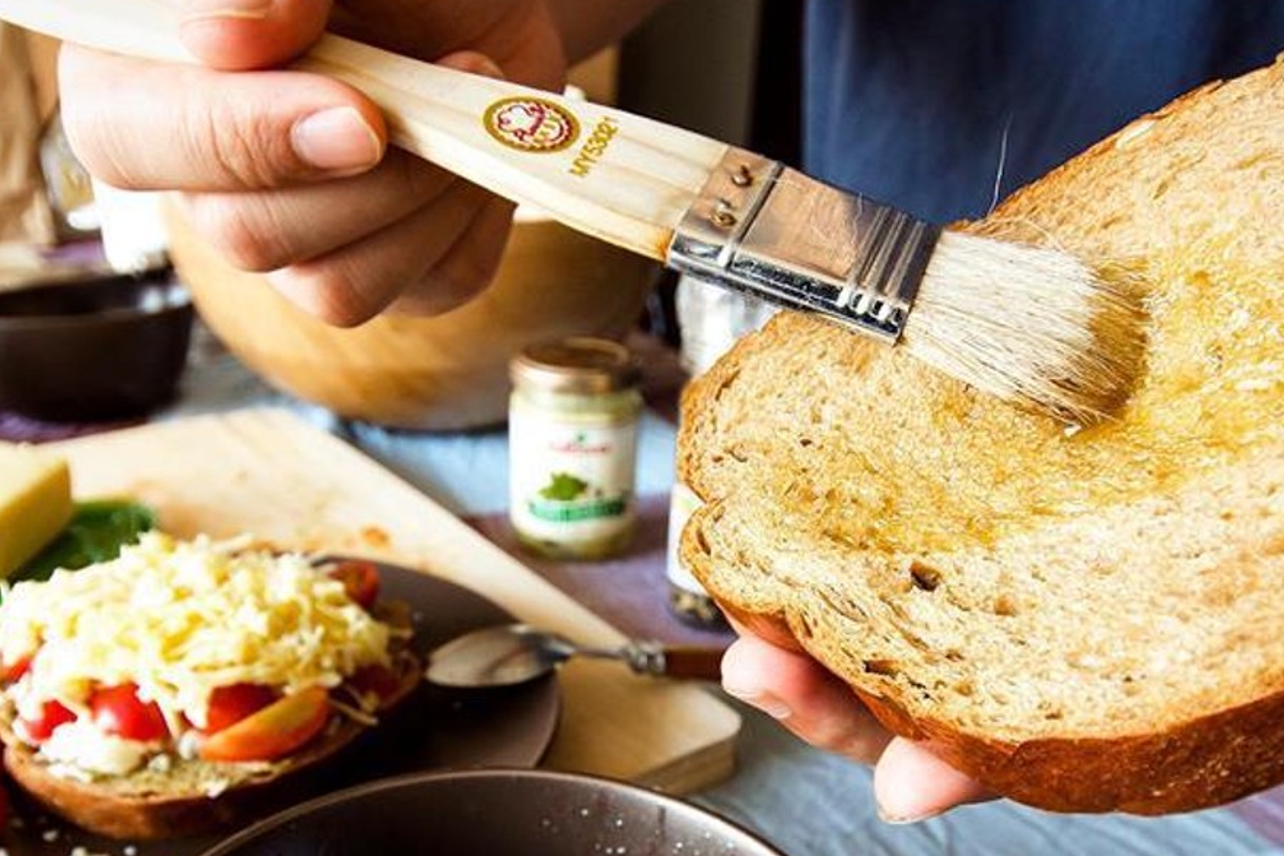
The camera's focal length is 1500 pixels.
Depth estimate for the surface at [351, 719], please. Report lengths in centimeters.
roughly 42.4 centimeters
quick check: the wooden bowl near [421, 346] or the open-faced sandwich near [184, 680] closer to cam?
the open-faced sandwich
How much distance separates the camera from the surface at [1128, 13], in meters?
roughly 0.526 meters
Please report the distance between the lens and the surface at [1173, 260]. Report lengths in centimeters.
roughly 32.9 centimeters
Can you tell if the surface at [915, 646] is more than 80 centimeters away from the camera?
no
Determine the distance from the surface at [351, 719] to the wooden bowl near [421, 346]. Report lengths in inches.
roughly 9.3 inches
